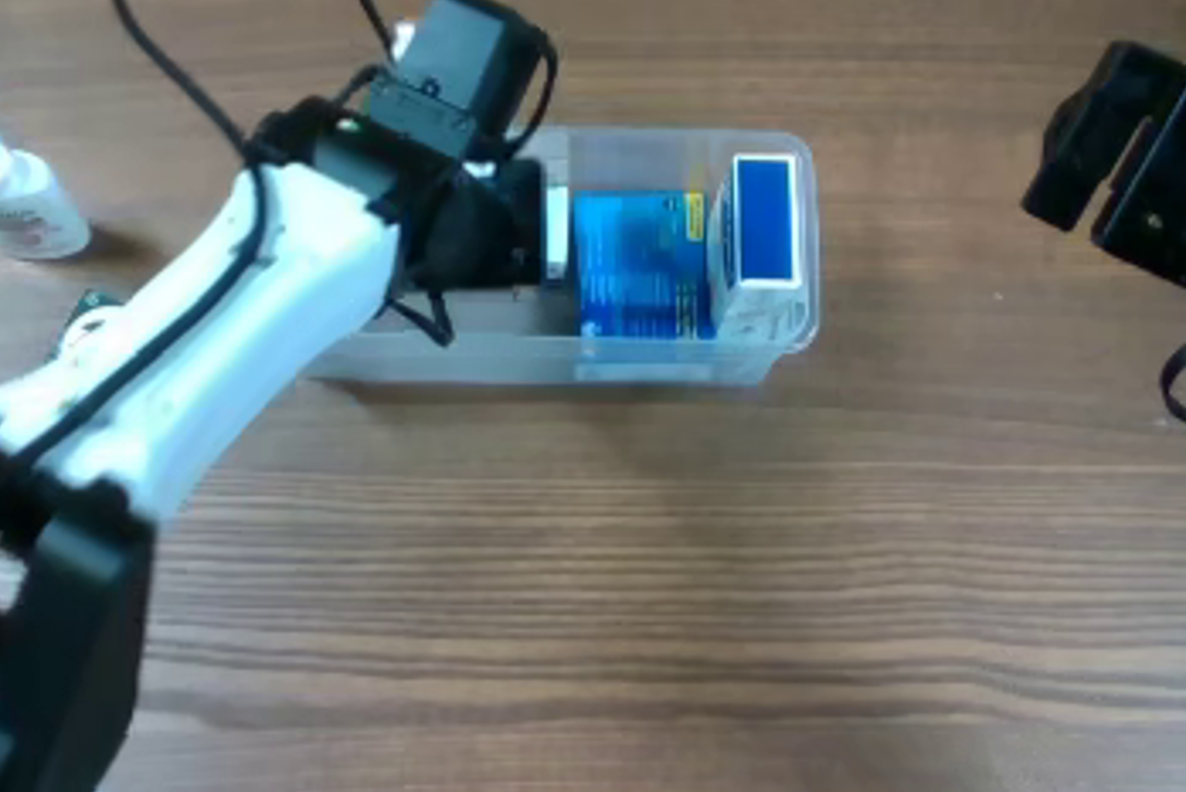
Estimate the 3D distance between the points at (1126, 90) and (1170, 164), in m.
0.032
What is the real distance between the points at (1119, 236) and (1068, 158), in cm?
3.4
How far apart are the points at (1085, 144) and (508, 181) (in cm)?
31.2
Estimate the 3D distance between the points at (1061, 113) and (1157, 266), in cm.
9.5
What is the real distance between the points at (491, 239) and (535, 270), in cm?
2.7
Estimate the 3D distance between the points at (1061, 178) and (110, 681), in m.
0.364
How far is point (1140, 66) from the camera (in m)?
0.531
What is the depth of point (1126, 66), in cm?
53.1
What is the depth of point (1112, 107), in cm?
53.5
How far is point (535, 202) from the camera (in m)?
0.774
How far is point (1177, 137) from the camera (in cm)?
51.7
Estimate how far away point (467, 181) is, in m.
0.733
